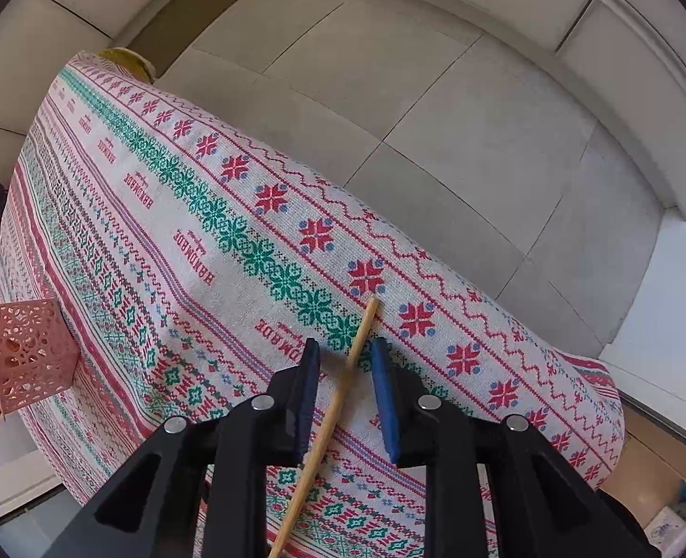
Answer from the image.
**How distant is the point at x=106, y=358 from the loose wooden chopstick at x=338, y=392, in millimetres?**
Just about 182 mm.

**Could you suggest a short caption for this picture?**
Gripper reaching for a wooden stick

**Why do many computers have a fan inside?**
The fan moves air to keep the computer's parts from overheating.

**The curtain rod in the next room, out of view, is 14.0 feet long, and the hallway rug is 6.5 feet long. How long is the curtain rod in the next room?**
The curtain rod is 14.0 feet long.

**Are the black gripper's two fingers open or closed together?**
Open, with a gap between

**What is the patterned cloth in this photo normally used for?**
A cloth like this is normally used to cover and decorate a table.

